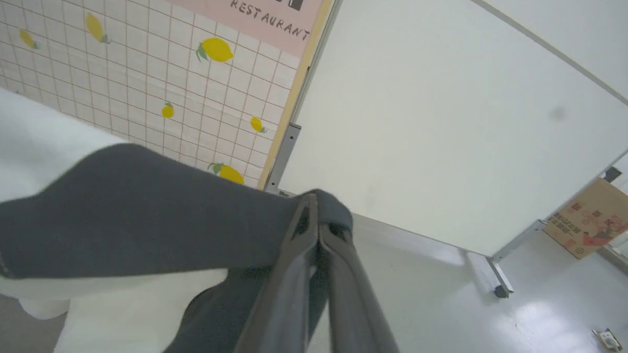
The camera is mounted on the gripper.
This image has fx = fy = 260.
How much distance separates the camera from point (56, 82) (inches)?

Close to 24.8 inches.

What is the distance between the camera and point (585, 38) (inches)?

I'd say 26.5 inches.

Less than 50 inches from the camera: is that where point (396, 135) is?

yes

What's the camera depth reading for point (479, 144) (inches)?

It's about 34.6 inches away.

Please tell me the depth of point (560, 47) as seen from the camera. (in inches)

Estimated at 27.3 inches.

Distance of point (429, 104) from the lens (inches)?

It's about 31.7 inches away.

